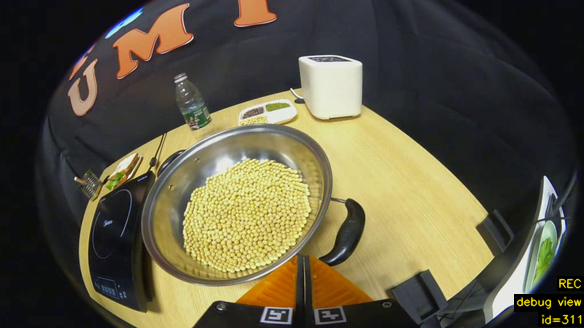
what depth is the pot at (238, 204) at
Close to 246 millimetres.
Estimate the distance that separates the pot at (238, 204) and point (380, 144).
My estimate is 282 millimetres.
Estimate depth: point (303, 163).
I'd say 258 millimetres.
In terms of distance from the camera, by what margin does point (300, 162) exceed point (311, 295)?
My estimate is 186 millimetres.
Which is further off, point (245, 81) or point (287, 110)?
Point (245, 81) is the more distant one.
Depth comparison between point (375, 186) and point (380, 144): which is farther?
Point (380, 144) lies farther out.
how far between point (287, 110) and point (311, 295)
463 millimetres
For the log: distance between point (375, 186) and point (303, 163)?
I get 116 millimetres.
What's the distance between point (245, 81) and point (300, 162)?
I get 579 millimetres.
